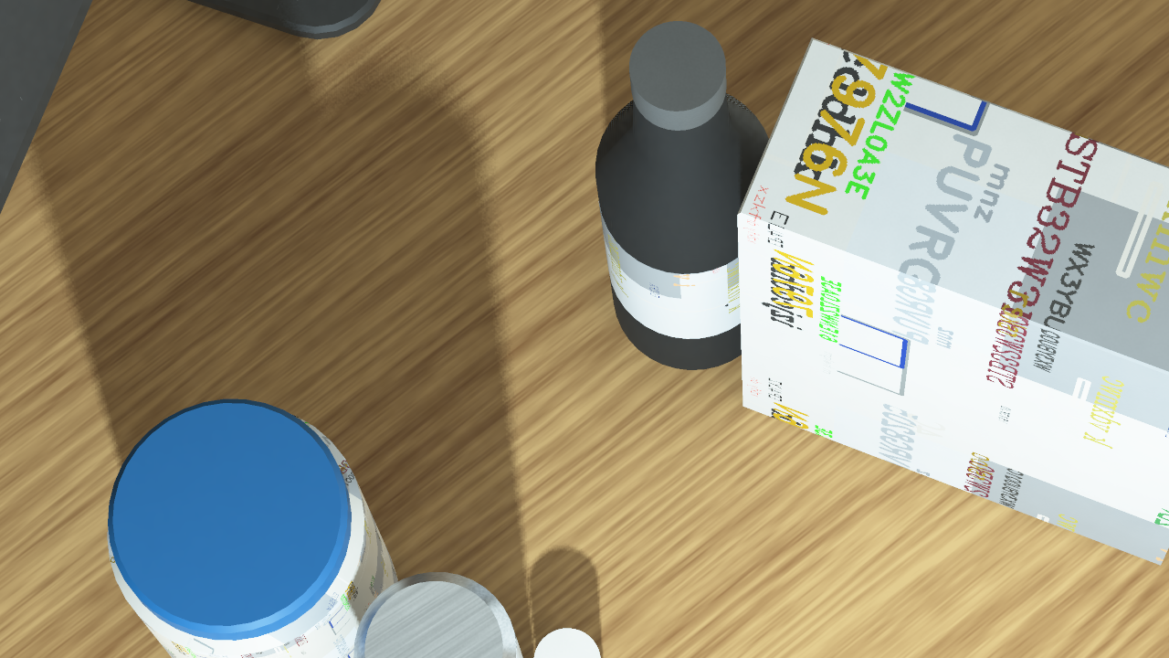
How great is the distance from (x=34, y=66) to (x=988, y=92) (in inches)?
14.08

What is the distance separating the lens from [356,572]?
3.823 feet

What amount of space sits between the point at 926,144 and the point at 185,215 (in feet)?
1.15

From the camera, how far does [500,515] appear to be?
1291 millimetres

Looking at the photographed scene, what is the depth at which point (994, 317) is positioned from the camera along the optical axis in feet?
3.56

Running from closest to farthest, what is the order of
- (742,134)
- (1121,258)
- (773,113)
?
(1121,258), (742,134), (773,113)

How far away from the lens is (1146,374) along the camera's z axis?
1.08 m

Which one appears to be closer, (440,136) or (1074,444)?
(1074,444)

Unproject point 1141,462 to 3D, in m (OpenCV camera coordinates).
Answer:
(0.184, 0.044, 1.165)

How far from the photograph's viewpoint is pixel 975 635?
4.164 feet

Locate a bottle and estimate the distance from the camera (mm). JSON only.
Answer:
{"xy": [678, 199], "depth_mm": 1150}

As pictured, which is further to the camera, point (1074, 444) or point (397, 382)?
point (397, 382)

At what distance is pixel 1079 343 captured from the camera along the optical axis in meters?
1.07

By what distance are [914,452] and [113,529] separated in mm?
295

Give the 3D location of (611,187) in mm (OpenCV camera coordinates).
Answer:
(9, -47, 1169)

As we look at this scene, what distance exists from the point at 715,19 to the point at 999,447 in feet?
0.74

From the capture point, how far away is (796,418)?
128.3 cm

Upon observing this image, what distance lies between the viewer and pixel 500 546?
1.29 m
